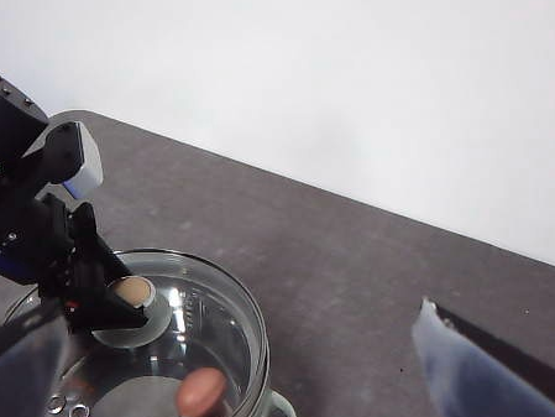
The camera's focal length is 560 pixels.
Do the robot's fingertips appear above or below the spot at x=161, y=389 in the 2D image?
In the 2D image, the robot's fingertips are above the spot at x=161, y=389.
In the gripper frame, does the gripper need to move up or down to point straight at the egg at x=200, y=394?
The gripper should go down.
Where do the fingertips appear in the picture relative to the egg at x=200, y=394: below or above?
The fingertips appear above the egg at x=200, y=394 in the picture.
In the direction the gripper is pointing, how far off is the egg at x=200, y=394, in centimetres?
Roughly 30.0 cm.
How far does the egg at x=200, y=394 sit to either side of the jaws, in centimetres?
Something like 3.7 cm left.
